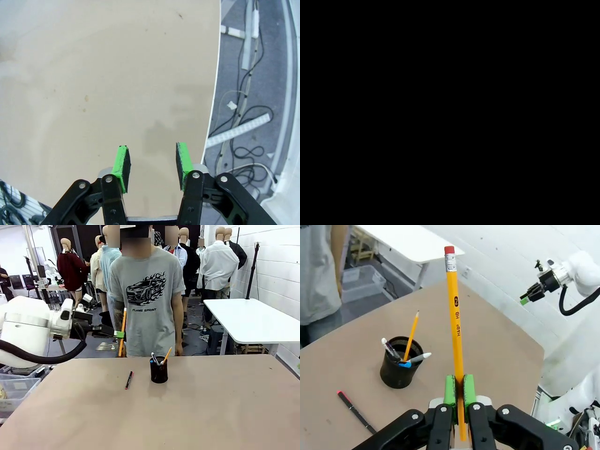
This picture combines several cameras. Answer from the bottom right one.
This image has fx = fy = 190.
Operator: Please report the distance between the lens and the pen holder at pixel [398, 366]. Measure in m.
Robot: I'd say 0.366 m.
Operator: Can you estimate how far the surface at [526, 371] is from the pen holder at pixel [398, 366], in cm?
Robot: 50.5 cm
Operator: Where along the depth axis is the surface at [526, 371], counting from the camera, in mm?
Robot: 671 mm or so.
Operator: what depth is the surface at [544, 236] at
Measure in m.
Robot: It's about 1.317 m away.
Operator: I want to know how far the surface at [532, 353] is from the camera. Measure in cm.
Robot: Roughly 77.6 cm.
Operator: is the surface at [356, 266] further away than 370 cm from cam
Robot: no
